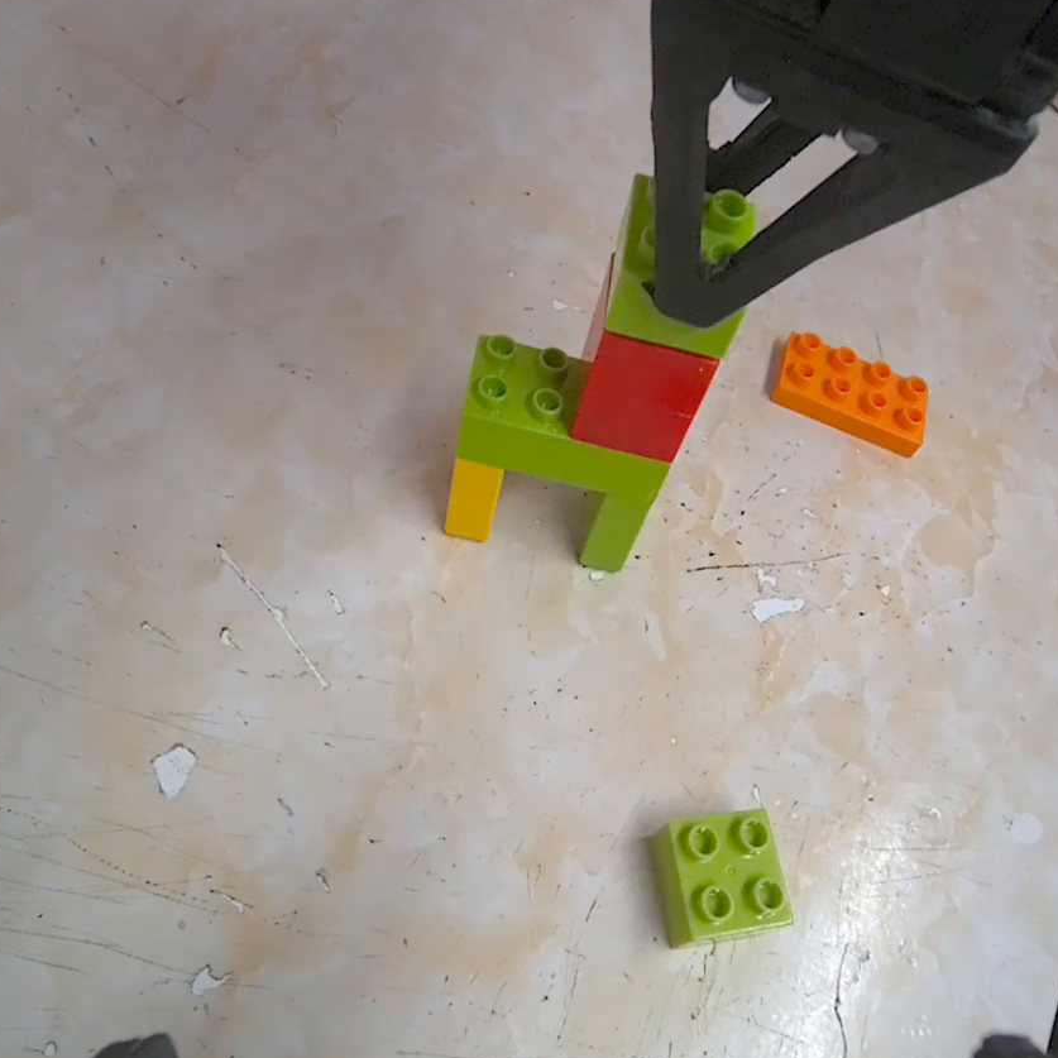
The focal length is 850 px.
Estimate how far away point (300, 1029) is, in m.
0.220
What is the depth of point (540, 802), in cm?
25.9
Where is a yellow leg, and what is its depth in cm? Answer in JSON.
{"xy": [474, 498], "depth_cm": 27.6}
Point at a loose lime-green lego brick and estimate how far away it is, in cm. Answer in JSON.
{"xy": [721, 877], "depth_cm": 24.1}
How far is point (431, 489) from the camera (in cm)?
30.0
